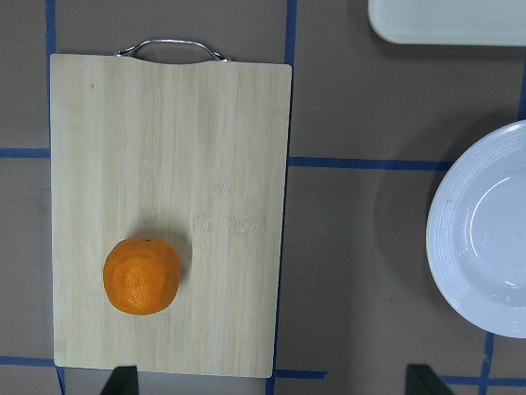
The plate @ x=480, y=226 — depth in centimeters?

45.7 centimeters.

width of the orange @ x=142, y=268 in centimeters?

Around 7.3 centimeters across.

Let me know the depth of the orange @ x=142, y=268. (in centimeters)

About 40.2 centimeters.

Say how far the orange @ x=142, y=268 is from the plate @ x=480, y=226. (in centimeters)

Roughly 34.8 centimeters.

